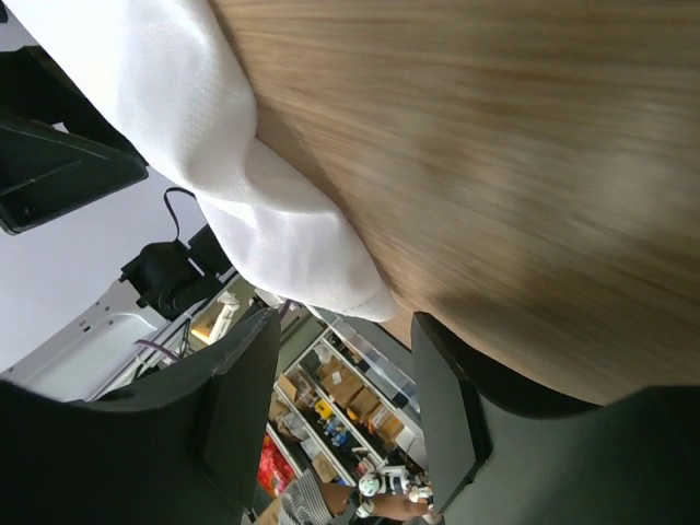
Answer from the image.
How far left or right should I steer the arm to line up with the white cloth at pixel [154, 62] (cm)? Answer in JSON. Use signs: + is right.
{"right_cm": -4.6}
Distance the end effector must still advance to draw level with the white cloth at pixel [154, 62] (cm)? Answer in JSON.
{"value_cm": 2.4}
